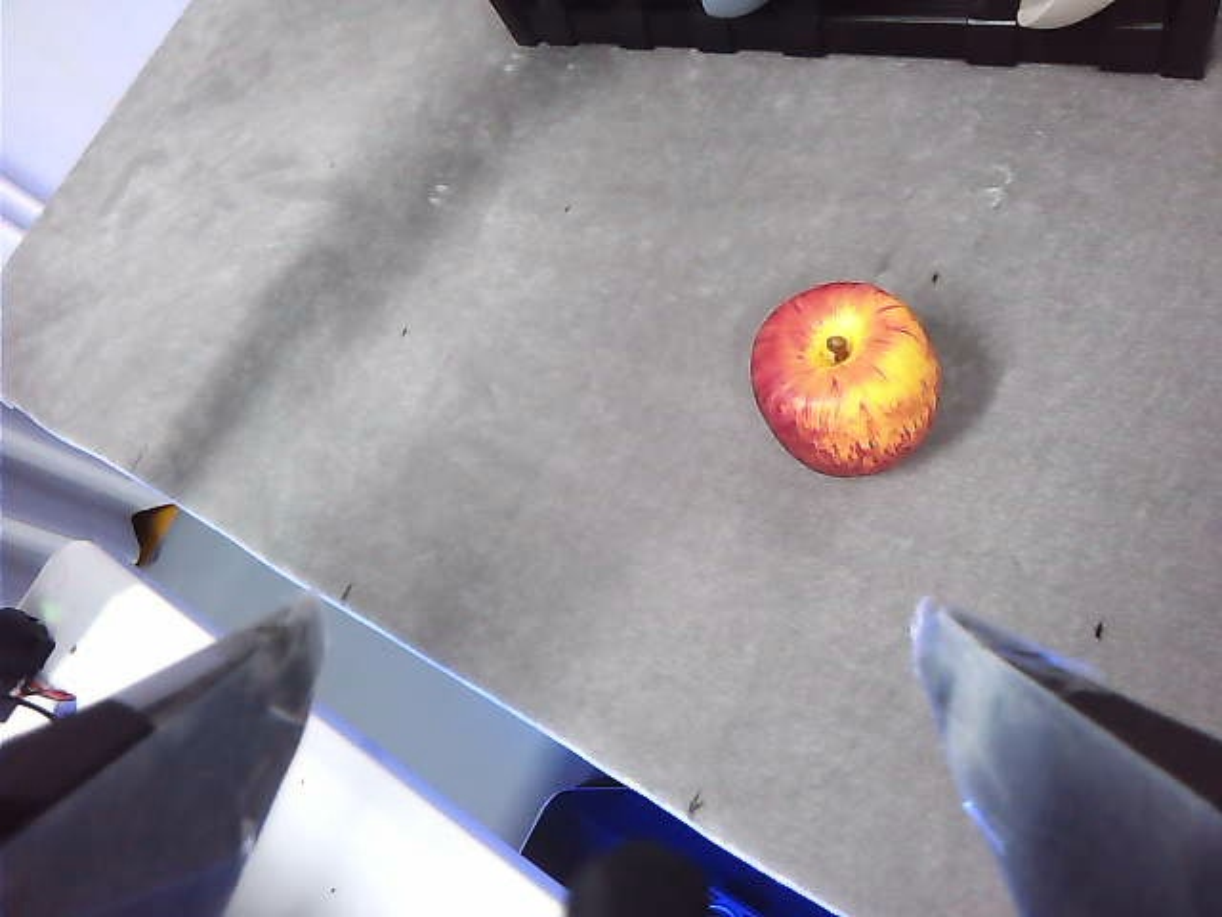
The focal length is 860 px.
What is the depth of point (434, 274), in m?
0.53
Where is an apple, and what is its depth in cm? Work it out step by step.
Location: (844, 375)
Edges: (802, 291), (890, 467)
Size in the image = sqrt((890 - 802)^2 + (467 - 291)^2) = 197 px
True size ≈ 7.7 cm
Distance from the camera = focal length * true size / size in the image = 860 * 7.7 / 197 = 33.6 cm
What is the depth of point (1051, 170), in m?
0.39
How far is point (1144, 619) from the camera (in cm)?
30.2
